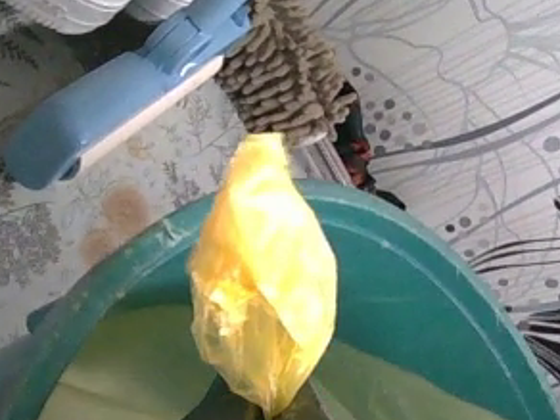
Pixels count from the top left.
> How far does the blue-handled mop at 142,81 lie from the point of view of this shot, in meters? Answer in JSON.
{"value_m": 0.485}
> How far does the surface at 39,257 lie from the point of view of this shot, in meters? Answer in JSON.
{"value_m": 0.458}
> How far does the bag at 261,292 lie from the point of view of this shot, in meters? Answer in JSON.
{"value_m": 0.105}
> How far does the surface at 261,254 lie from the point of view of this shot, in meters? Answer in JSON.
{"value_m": 0.107}
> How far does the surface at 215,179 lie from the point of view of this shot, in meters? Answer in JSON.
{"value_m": 0.612}
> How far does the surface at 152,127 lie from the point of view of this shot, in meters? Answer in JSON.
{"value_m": 0.578}
